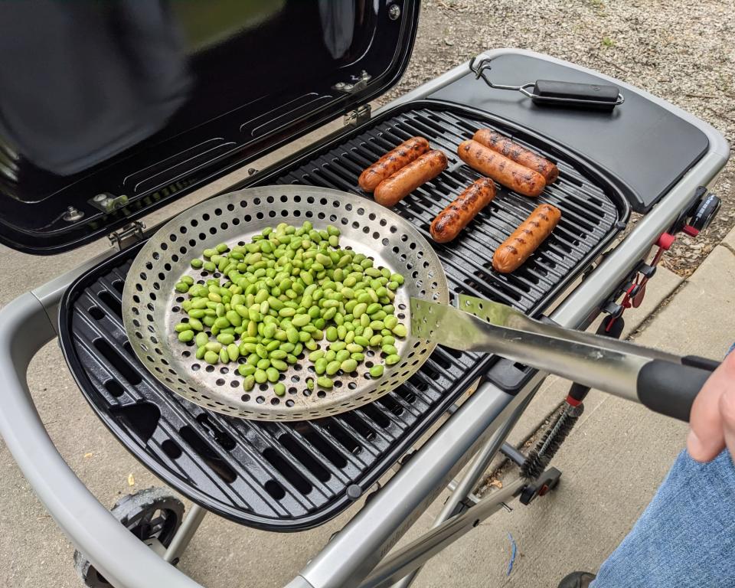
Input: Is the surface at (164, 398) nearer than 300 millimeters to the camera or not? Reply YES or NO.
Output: NO.
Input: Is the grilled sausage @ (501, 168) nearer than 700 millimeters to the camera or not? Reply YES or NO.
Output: NO.
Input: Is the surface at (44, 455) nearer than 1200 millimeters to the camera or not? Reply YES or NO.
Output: YES.
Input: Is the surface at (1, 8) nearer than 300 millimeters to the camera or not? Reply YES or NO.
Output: NO.
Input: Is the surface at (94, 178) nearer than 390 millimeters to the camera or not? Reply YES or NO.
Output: NO.
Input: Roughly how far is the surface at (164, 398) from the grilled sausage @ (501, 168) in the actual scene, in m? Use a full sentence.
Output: Measured point to point, the surface at (164, 398) and the grilled sausage @ (501, 168) are 0.455 meters apart.
